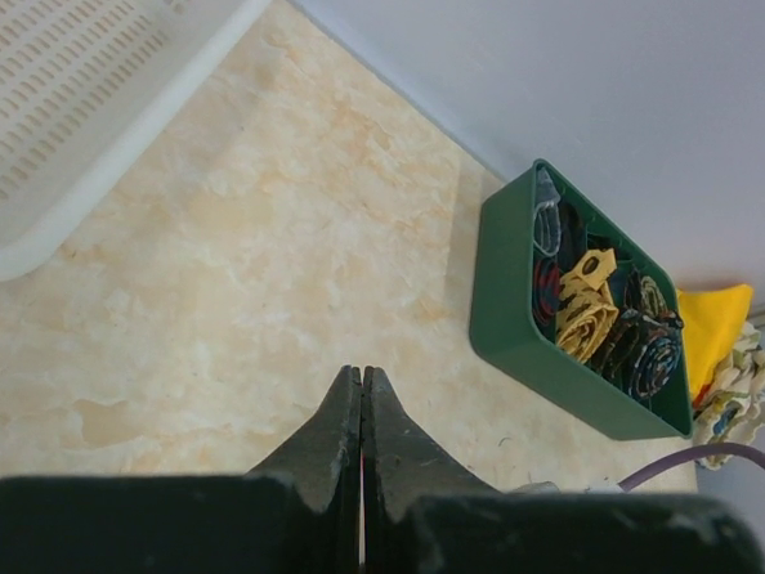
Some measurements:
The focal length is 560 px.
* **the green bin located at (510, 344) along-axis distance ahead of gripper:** 235 millimetres
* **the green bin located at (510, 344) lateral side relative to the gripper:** Right
